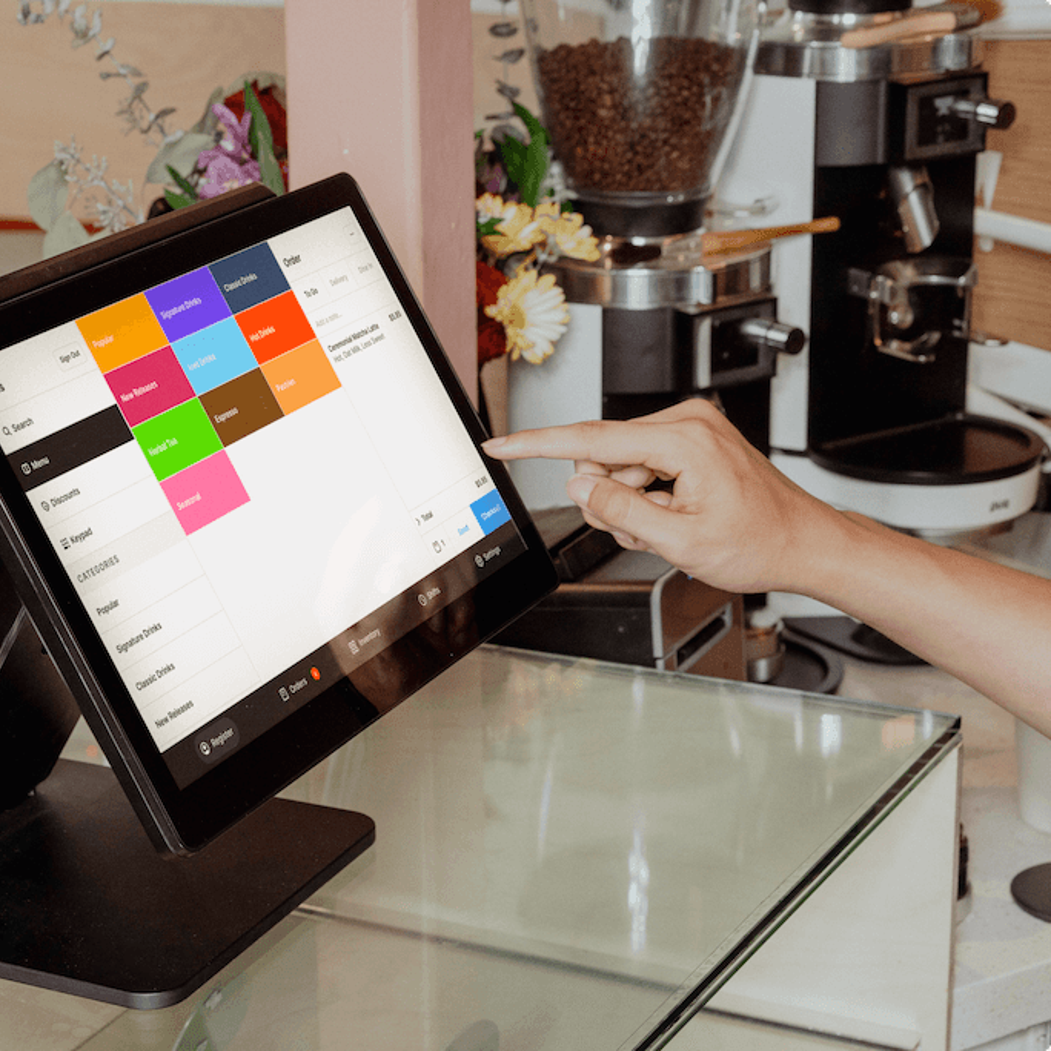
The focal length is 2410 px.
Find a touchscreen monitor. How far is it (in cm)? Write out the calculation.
Position in the image: (237, 498)
Endpoints: (132, 257), (340, 742)
Span in pixels = sqrt((340 - 132)**2 + (742 - 257)**2) = 528 px
Physical span ~ 23.3 cm
Depth = focal length * physical span / span in pixels = 2410 * 23.3 / 528 = 106.4 cm
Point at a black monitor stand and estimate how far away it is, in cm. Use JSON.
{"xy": [49, 838], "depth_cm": 115.6}
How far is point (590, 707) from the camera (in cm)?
127.9
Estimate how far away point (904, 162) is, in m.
1.629
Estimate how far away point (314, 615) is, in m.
1.082
